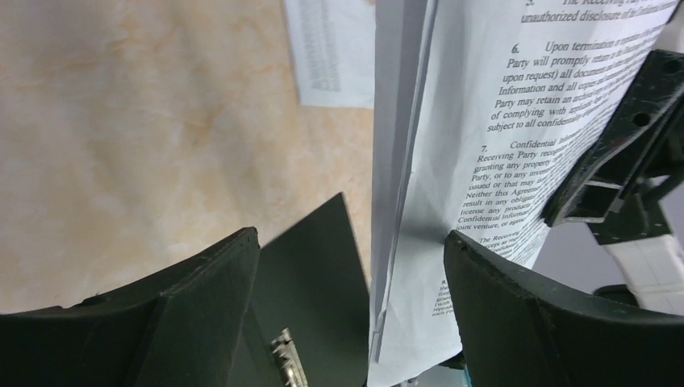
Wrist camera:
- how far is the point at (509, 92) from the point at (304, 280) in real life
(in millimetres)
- About 392mm apart.
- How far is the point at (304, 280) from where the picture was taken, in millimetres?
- Roughly 462mm from the viewpoint.
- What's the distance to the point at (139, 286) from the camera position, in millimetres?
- About 87mm from the camera.
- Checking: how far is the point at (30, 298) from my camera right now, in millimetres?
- About 227mm from the camera.
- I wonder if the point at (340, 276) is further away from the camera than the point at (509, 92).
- yep
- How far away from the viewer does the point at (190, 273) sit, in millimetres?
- About 94mm from the camera.
